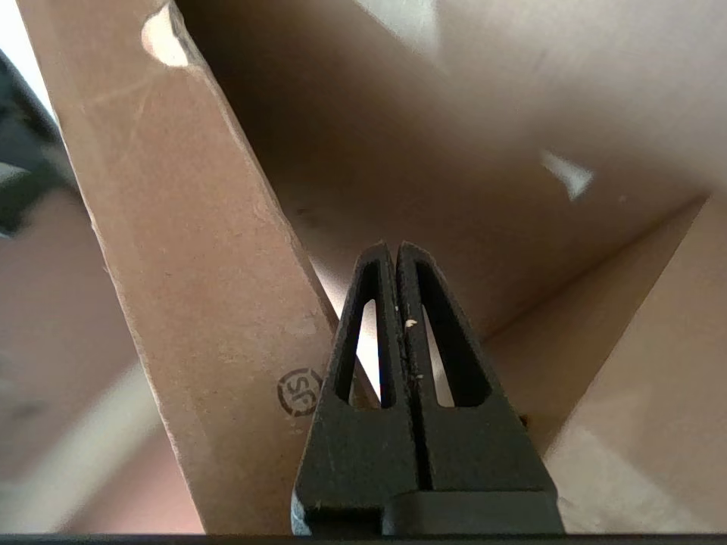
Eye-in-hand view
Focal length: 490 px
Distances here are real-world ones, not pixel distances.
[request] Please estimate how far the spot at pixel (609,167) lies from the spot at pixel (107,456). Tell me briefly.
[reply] Roughly 122.3 cm in a straight line.
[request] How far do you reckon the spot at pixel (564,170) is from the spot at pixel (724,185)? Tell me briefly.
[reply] 4.6 cm or so.
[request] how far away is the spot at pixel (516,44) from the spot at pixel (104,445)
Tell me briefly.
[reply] Roughly 123.6 cm in a straight line.
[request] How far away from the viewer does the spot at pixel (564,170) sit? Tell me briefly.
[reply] About 17.0 cm.
